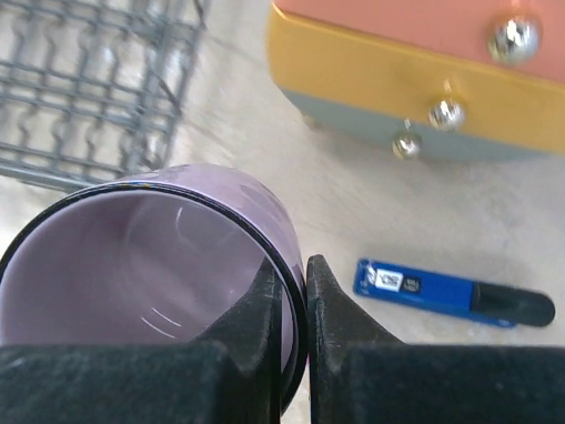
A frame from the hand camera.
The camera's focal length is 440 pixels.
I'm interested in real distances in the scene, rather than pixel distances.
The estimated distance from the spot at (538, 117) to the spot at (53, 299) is 0.261 m.
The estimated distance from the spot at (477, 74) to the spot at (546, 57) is 0.034 m.
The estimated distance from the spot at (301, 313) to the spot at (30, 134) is 0.362 m.
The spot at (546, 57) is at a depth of 0.199 m.
